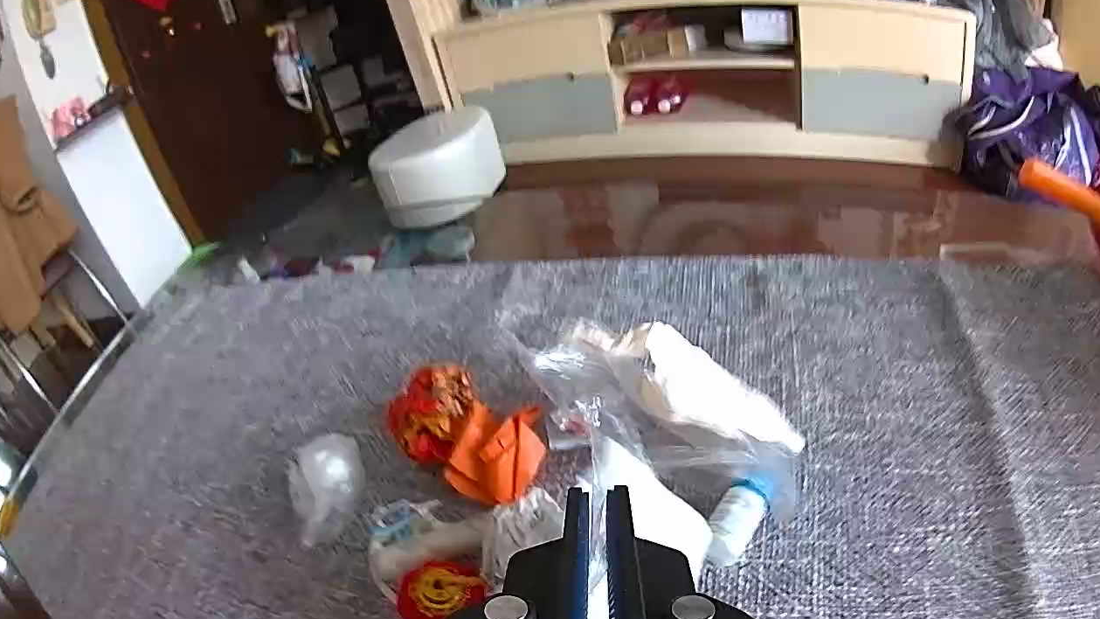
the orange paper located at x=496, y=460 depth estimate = 0.241 metres.
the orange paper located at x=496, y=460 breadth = 0.040 metres.
